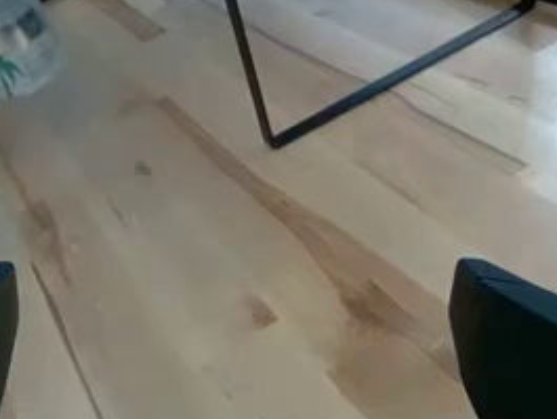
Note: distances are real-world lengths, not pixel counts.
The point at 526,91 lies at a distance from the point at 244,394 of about 23.4 centimeters.
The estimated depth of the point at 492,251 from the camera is 31.3 centimeters.
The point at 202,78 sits 48.4 centimeters from the camera.
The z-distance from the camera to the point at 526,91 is 39.4 centimeters.
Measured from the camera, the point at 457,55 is 43.4 centimeters away.
